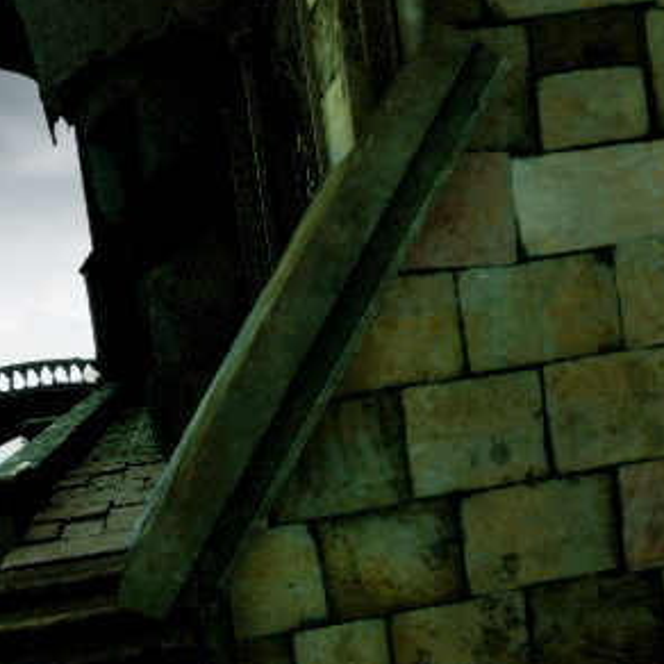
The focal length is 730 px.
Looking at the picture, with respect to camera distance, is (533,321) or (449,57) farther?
(533,321)

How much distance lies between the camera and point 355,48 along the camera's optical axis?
2751mm

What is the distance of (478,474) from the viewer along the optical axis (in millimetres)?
2751

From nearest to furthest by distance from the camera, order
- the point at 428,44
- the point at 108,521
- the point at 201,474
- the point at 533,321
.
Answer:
the point at 201,474, the point at 428,44, the point at 533,321, the point at 108,521

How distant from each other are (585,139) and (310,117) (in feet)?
11.0

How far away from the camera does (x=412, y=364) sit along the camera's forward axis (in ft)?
8.84

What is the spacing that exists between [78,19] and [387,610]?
39.5ft

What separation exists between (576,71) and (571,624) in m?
2.06

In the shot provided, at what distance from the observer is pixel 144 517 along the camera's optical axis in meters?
2.97

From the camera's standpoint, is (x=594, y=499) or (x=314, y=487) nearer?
(x=314, y=487)

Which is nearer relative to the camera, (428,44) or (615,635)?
(428,44)

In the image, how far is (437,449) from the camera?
2716 millimetres

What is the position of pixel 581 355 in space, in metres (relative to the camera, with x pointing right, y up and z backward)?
(0.91, -0.09, -2.83)

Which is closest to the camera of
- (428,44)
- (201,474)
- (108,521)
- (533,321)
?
(201,474)

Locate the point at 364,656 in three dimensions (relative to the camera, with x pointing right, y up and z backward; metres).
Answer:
(0.11, -1.19, -2.67)

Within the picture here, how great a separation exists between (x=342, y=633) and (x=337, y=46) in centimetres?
219

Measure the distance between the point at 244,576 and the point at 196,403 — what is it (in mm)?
10499

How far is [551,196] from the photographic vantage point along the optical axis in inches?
110

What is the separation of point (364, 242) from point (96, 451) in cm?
1360

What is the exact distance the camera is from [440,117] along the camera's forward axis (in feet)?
8.73

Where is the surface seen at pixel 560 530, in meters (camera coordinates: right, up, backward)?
(0.84, -0.75, -2.82)

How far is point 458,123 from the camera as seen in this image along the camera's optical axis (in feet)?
8.90

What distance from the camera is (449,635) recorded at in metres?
2.73
